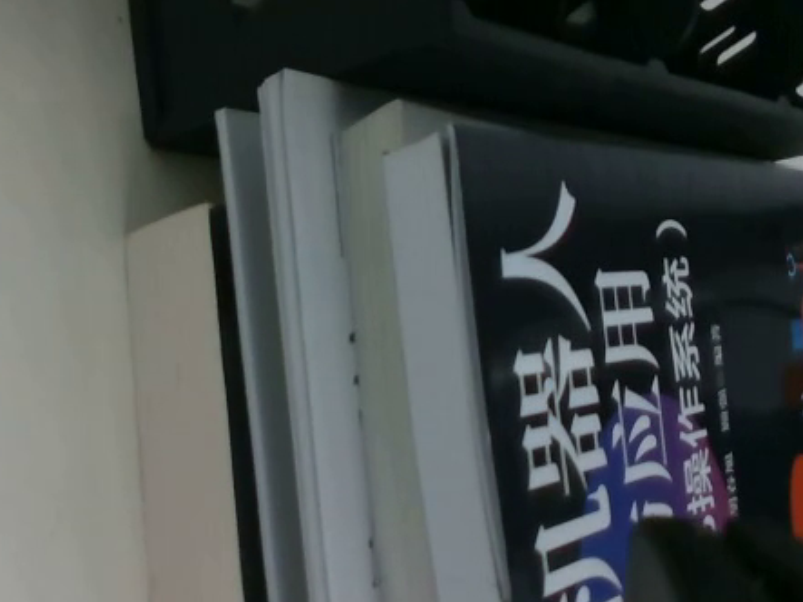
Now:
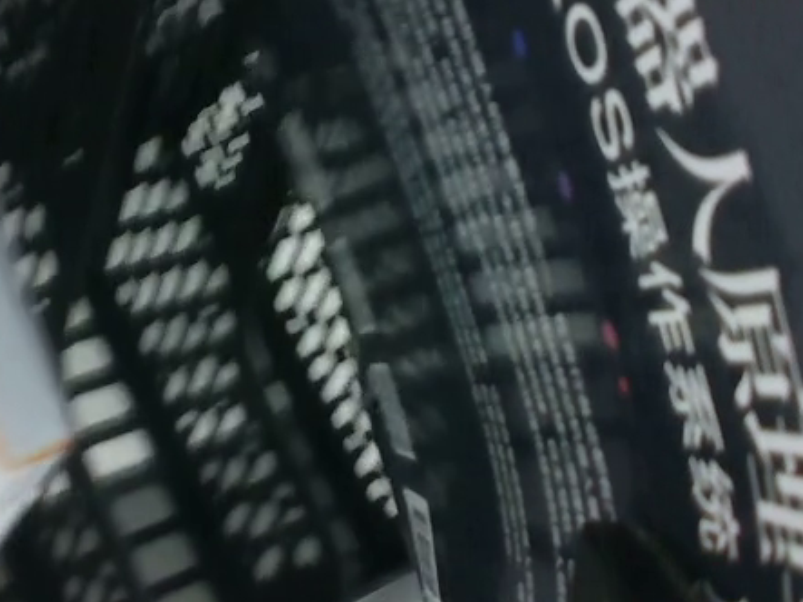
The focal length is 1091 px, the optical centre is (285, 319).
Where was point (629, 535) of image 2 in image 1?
on the gripper
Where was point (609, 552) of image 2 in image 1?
on the gripper
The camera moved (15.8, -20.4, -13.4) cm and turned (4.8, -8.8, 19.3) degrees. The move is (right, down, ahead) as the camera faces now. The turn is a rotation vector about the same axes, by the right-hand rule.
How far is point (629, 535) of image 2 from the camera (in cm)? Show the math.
Same point in image 1: it moves with the camera, so can't triangulate
Depth by eye ~ 10.5 cm
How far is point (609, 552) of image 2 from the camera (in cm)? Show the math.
Same point in image 1: it moves with the camera, so can't triangulate
Depth by eye ~ 10.2 cm
